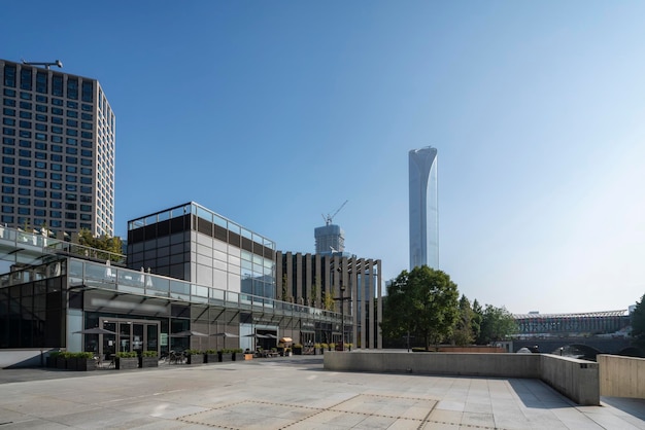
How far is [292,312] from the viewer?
177 feet

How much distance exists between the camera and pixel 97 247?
176 ft

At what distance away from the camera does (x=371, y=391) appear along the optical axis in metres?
16.0

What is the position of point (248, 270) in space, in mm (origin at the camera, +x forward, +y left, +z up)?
(50344, 7740, -5791)

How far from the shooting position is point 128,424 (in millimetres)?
10234

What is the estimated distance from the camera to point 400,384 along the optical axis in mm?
18297

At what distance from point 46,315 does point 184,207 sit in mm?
15439

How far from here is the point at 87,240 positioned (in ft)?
180

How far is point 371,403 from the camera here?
1316 cm

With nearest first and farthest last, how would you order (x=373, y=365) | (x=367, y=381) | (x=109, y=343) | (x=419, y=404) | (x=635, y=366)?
(x=419, y=404) → (x=635, y=366) → (x=367, y=381) → (x=373, y=365) → (x=109, y=343)

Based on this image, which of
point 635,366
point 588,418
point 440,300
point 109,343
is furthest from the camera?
point 440,300

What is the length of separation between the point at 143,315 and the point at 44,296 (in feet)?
20.3

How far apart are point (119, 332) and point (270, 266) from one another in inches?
1033

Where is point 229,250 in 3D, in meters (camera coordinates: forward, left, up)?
(46.69, 9.08, -3.46)

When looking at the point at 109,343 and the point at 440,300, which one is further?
the point at 440,300

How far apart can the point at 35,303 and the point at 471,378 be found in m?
25.5

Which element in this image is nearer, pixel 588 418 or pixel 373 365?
pixel 588 418

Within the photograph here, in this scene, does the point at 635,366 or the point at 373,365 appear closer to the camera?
the point at 635,366

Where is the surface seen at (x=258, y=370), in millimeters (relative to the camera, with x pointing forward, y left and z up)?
(26125, 3511, -8510)

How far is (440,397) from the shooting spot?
47.4 ft

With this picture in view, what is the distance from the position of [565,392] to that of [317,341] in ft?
164

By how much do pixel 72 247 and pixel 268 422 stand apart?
3271cm

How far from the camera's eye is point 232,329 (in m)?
41.8
